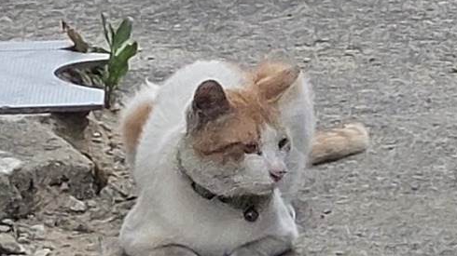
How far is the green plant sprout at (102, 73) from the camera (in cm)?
464.1
